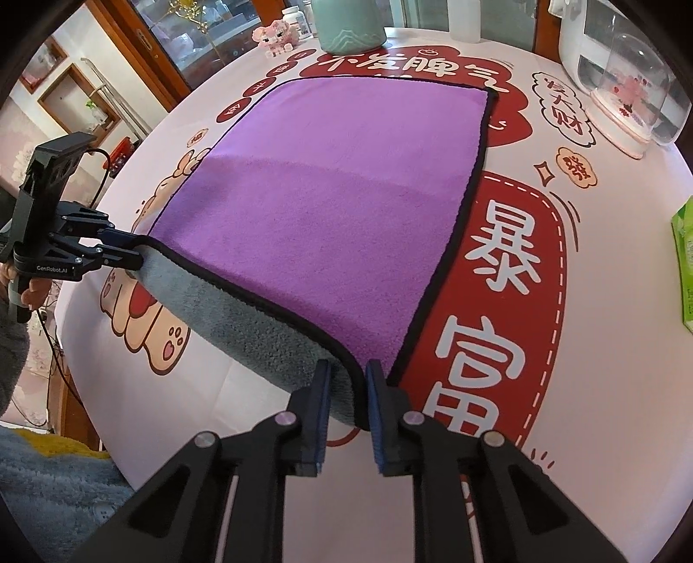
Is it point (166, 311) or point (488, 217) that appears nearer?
point (488, 217)

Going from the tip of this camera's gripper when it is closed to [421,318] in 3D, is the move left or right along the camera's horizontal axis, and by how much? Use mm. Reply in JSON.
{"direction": "right", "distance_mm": 41}

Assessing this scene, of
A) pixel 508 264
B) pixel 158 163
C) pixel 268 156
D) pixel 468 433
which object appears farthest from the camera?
pixel 158 163

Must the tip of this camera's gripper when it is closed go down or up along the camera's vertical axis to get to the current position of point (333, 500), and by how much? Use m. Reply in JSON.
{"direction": "down", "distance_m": 0.085}

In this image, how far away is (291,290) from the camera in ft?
0.555

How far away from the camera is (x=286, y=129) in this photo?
23.2cm

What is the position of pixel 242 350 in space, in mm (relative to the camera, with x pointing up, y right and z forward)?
(-31, -62, 145)

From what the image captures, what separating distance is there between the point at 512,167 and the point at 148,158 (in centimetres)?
54.5

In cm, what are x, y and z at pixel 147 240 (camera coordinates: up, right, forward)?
(5.6, -19.3, 19.8)

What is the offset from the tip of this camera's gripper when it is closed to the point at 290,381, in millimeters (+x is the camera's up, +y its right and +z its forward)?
(-8, -31, 5)

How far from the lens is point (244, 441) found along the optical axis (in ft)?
0.221

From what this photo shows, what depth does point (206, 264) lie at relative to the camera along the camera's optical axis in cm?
19.4

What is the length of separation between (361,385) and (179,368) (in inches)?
6.00

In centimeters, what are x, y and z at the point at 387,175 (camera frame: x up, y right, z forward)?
(9.2, 3.0, 18.3)

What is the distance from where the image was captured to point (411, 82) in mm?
224

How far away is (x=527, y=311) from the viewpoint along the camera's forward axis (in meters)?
0.136

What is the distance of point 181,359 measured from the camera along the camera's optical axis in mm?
176

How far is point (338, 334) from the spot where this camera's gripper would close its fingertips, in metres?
0.030

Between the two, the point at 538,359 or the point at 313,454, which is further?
the point at 538,359

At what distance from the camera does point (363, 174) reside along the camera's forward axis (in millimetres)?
188

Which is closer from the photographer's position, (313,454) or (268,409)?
(313,454)

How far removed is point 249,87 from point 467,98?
0.350 m

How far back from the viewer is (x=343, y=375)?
0.120 meters

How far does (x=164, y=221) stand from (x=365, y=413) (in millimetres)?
276

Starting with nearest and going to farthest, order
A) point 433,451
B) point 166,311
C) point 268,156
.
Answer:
point 433,451 → point 166,311 → point 268,156

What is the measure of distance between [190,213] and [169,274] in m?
0.079

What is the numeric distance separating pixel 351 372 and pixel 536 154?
24.3 cm
